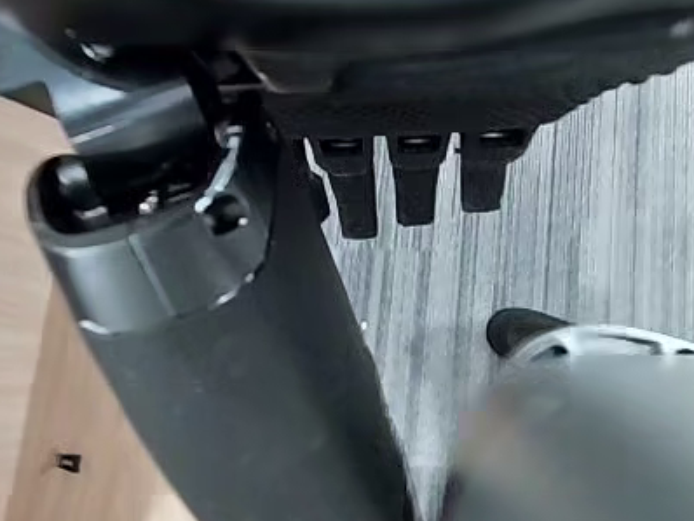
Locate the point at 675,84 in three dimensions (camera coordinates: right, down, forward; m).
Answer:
(0.360, -0.193, 0.584)

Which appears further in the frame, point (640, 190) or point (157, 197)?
point (640, 190)

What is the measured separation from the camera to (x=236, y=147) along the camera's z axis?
6.2 centimetres

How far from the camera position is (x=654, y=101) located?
588 millimetres

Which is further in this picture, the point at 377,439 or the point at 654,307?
the point at 654,307

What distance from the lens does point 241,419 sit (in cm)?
6.8

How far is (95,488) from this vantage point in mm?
640

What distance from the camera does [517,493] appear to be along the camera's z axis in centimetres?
11.7

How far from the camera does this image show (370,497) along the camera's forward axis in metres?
0.087

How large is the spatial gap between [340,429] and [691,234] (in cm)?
60.2

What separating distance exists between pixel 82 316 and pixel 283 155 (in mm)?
31

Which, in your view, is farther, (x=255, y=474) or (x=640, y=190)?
(x=640, y=190)

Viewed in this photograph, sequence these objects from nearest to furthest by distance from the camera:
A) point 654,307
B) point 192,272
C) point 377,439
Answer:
point 192,272 < point 377,439 < point 654,307

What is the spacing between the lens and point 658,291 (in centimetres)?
55.7

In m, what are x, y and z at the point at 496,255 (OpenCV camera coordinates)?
(0.174, -0.006, 0.619)

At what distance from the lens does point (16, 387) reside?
67.3 centimetres

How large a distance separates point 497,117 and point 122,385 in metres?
0.063

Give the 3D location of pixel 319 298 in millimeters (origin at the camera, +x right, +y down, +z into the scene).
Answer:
(-4, 5, 72)

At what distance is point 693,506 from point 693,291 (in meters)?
0.544

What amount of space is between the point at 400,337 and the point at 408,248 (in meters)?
0.111

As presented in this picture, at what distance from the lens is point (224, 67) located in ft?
0.198

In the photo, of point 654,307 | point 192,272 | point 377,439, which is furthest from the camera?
point 654,307

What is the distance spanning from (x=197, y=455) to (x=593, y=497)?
0.257ft
